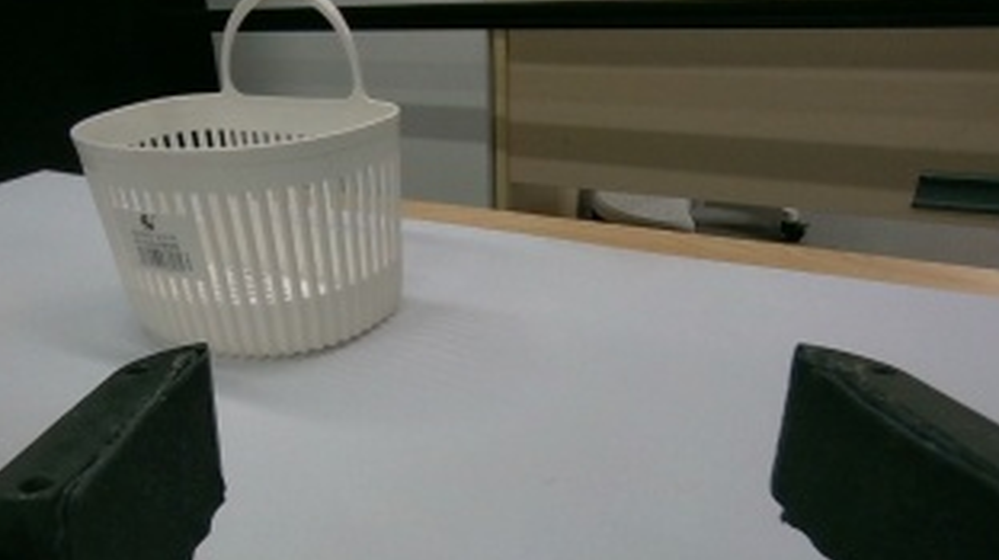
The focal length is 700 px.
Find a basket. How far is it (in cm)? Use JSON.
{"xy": [244, 184], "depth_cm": 27.9}
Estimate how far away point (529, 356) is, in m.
0.317
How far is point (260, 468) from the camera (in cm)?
25.6
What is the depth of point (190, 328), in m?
0.323
